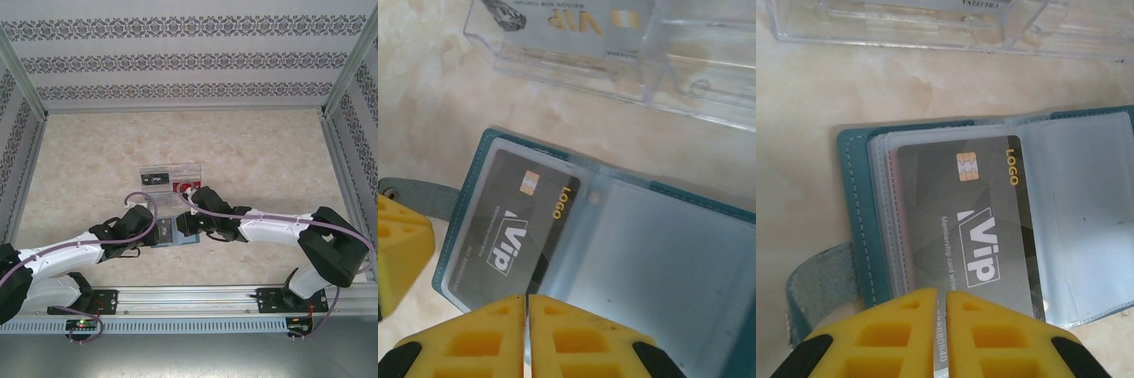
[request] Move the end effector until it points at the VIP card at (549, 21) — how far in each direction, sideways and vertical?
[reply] right by 11 mm; up by 82 mm
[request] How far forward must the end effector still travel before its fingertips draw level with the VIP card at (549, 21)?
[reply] 94 mm
